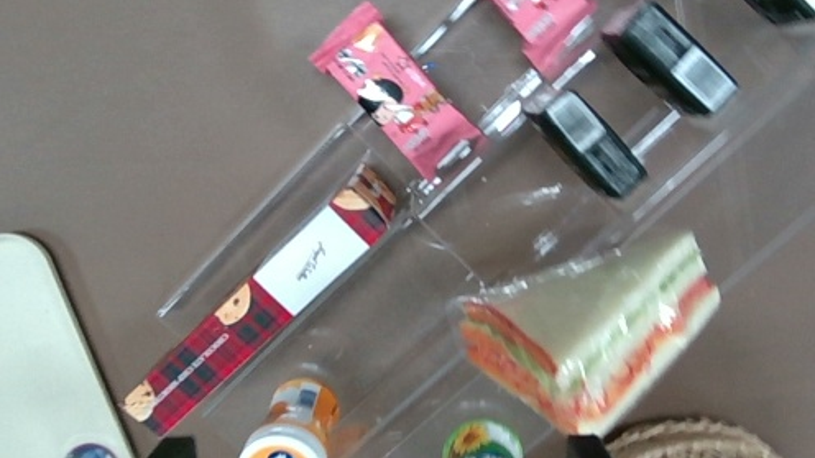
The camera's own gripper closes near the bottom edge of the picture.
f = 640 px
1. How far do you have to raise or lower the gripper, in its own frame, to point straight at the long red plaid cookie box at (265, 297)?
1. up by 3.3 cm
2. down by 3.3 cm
2. down by 3.3 cm
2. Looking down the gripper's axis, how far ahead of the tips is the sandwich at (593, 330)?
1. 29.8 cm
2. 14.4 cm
2. 14.4 cm
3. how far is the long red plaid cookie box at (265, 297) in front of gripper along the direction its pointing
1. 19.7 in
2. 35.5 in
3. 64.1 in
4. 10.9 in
4. 10.9 in
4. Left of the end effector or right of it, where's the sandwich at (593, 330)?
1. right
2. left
1. right
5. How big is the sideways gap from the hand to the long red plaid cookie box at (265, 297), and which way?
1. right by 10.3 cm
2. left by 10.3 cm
2. left by 10.3 cm
